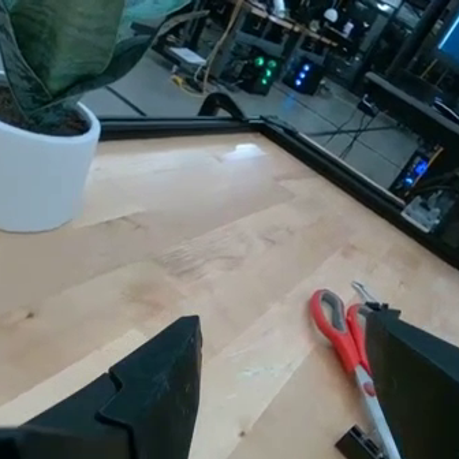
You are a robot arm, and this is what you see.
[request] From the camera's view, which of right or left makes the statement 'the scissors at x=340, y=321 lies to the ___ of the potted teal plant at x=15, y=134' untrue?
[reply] left
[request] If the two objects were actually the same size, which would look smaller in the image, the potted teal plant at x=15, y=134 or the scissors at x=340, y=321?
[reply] the scissors
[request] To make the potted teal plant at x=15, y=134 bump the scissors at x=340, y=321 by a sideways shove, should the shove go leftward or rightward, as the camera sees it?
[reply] rightward
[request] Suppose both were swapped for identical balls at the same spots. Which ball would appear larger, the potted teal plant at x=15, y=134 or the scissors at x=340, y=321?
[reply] the potted teal plant
